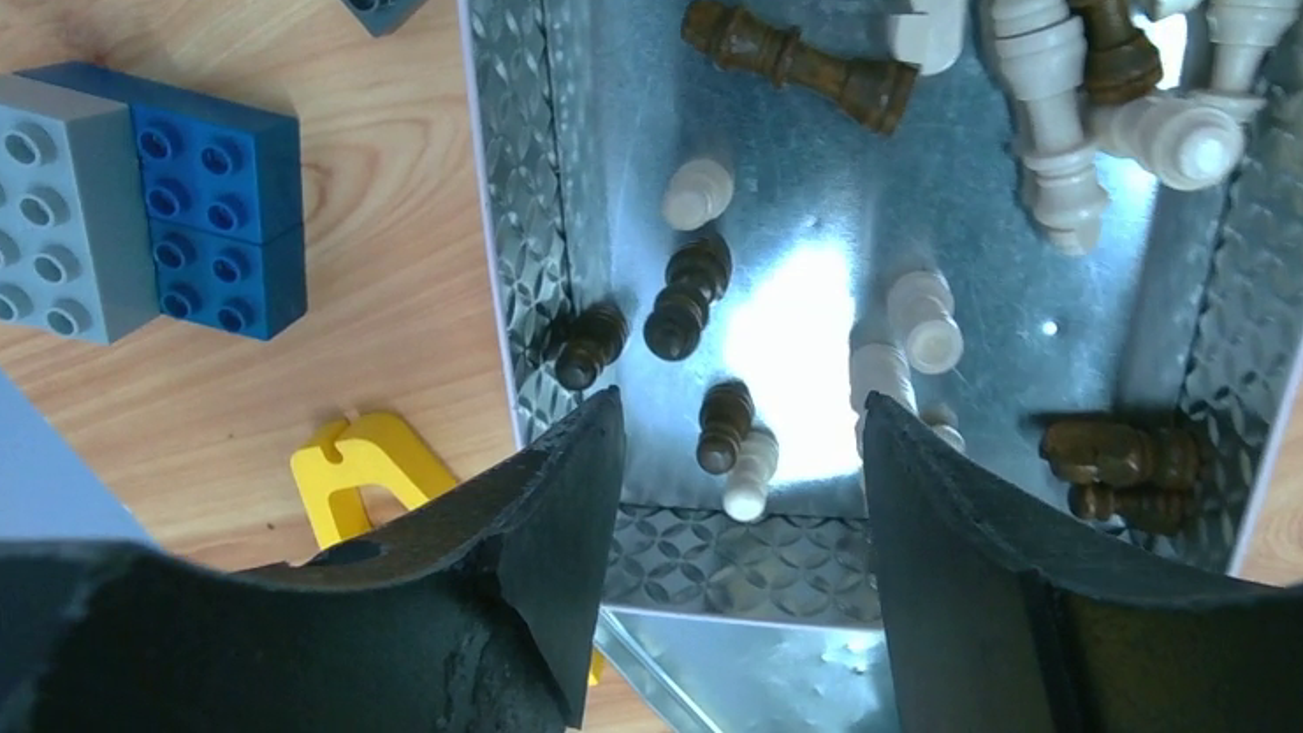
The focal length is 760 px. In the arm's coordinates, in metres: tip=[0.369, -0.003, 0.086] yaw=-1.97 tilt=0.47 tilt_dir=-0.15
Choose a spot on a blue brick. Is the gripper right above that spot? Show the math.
Blue brick: pixel (217, 145)
Where the gripper would land: (775, 276)
Offset right in the picture: about -0.142 m
Offset up in the picture: about 0.036 m
Picture right, in the arm's axes = (cos(yaw), sin(yaw)) = (cos(-1.97), sin(-1.97)) = (-0.389, -0.921)
Picture up, in the arm's axes = (-sin(yaw), cos(yaw)) = (0.921, -0.389)
Move = offset right * picture right + offset up * picture up = -0.142 * (-0.389, -0.921) + 0.036 * (0.921, -0.389) = (0.088, 0.117) m
Target = tip + move = (0.369, -0.003) + (0.088, 0.117) = (0.457, 0.114) m
Distance to move = sqrt(0.088^2 + 0.117^2) = 0.146 m
Lined up (within 0.02 m)? 0.146 >= 0.02, so no
